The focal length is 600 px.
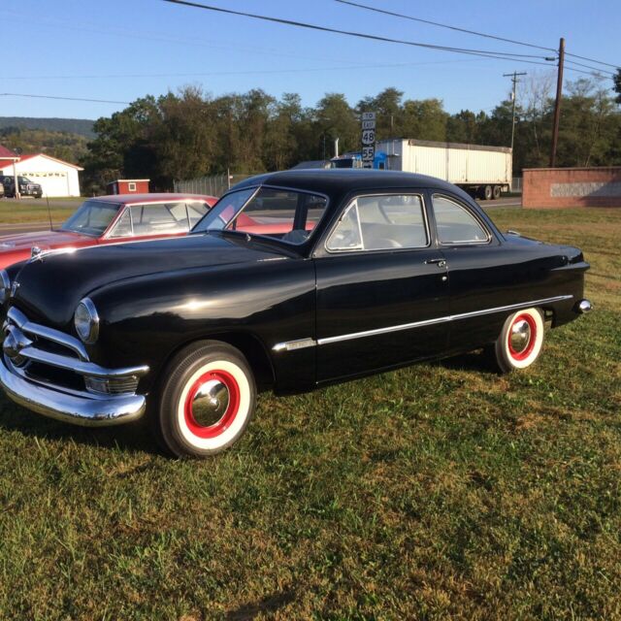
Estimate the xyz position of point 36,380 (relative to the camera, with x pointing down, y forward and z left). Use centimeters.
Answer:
(40, 339, 155)

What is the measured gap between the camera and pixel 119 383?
3094mm

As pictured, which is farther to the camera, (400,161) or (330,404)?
(400,161)

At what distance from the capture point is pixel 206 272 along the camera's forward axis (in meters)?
3.38

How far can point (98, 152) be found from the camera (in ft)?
235

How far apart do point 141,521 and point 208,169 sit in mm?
52609

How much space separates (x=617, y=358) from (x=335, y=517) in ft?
11.9

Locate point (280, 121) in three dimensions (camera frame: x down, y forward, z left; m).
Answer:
(-19.40, 61.47, 3.04)

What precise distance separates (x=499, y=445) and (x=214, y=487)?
170 cm

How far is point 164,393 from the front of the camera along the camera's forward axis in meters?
3.16

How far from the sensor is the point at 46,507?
2871mm

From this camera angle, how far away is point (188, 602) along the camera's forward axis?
2.27 meters

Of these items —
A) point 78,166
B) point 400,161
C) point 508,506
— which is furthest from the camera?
point 78,166

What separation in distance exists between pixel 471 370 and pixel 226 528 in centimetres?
291

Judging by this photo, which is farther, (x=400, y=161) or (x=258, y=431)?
(x=400, y=161)

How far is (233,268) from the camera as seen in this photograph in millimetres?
3473

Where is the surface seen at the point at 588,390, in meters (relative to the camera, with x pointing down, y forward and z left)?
(0.60, 4.51, -2.10)

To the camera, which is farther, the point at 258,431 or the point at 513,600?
the point at 258,431

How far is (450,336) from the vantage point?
14.2 ft

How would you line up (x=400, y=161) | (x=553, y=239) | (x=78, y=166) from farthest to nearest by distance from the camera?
(x=78, y=166)
(x=400, y=161)
(x=553, y=239)

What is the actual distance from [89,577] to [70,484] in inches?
32.1

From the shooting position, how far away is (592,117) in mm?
60875

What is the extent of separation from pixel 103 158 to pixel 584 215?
6271 centimetres
